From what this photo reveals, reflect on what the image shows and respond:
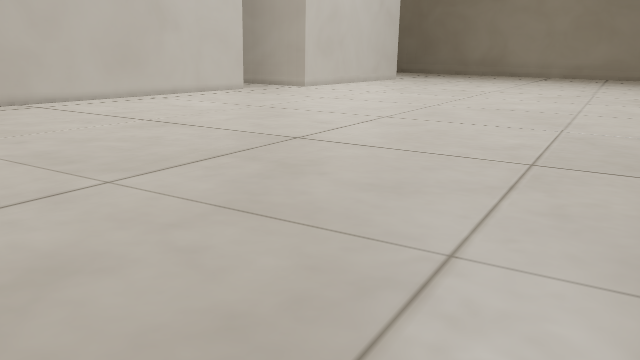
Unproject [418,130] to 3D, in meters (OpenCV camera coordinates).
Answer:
(0.279, -0.140, 1.426)

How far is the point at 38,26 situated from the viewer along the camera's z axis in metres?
1.874

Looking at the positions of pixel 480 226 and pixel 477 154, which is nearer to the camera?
pixel 480 226

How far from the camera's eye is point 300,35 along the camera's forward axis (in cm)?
319.6

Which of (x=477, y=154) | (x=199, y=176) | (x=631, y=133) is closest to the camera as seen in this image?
(x=199, y=176)

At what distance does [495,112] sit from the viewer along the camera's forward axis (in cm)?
193.8

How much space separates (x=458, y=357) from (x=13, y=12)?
6.565 ft

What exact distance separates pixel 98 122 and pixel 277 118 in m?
0.533

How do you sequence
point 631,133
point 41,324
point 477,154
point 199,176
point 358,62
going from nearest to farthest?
point 41,324
point 199,176
point 477,154
point 631,133
point 358,62

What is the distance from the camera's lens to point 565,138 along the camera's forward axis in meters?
1.335

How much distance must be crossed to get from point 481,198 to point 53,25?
1.828 m

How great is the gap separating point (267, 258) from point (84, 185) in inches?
16.25

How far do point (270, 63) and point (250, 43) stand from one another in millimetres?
209

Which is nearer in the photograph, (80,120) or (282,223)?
(282,223)

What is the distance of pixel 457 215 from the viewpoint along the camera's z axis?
26.25 inches

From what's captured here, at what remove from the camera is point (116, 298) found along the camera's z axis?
425 millimetres

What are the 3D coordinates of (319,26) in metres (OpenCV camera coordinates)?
(-0.003, -1.008, 3.306)

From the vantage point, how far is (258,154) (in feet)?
3.420

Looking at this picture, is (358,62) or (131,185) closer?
(131,185)

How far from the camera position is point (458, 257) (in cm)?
52.7

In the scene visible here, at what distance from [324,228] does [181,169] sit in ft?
1.284

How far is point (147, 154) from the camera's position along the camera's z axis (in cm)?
102.0

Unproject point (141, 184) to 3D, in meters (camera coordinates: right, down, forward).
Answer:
(-0.280, 0.007, 0.790)
